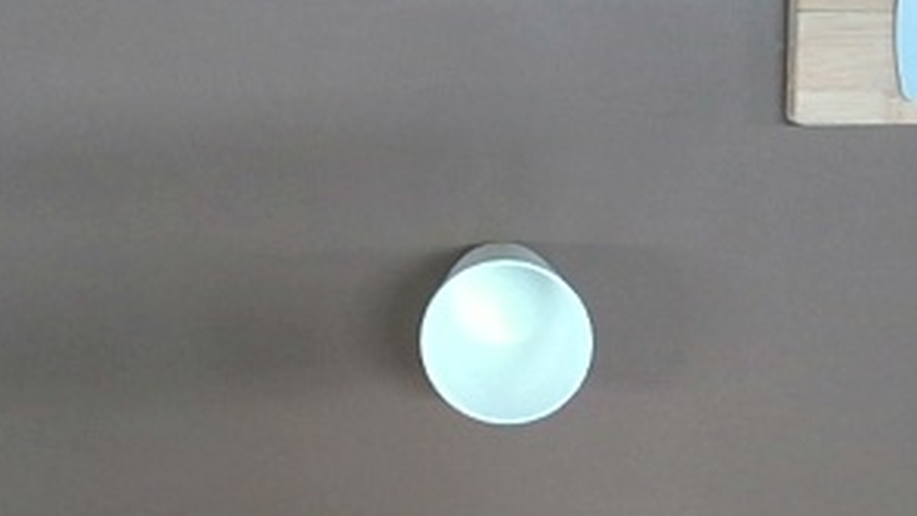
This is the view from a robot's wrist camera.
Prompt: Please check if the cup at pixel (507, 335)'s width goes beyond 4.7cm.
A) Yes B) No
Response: A)

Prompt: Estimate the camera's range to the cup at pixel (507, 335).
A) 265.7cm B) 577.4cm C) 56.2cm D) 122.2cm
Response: C)

